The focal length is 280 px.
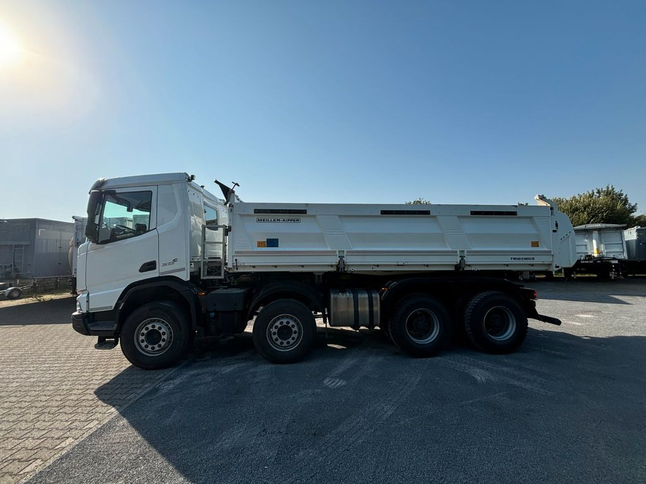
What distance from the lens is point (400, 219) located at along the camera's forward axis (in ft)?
17.3

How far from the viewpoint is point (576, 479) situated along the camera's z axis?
226 centimetres

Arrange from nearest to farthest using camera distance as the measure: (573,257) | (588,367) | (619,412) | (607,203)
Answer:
(619,412), (588,367), (573,257), (607,203)

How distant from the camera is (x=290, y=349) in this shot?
479 cm

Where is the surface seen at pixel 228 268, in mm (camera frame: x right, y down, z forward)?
(-1675, 462, 4949)

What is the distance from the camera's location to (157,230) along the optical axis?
15.6 ft

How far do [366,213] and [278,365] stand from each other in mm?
3062

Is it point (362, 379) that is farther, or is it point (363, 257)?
point (363, 257)

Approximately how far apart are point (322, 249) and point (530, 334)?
5.31 meters

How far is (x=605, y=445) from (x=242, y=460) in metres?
3.39

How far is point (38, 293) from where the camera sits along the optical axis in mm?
14336

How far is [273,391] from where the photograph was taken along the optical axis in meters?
3.81

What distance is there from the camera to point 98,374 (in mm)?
4594

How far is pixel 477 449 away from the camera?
103 inches

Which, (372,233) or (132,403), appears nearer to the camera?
(132,403)

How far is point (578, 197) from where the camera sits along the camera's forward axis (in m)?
27.9

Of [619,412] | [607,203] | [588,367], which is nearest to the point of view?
[619,412]

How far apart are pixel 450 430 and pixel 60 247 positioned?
56.6 ft

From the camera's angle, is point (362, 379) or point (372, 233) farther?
point (372, 233)

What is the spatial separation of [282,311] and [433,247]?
3.02 meters

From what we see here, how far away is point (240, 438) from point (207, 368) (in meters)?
2.08

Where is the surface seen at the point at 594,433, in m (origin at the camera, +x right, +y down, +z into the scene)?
(2.73, 1.93, 2.82)

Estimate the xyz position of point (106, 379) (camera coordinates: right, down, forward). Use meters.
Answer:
(-3.38, 2.15, 4.38)
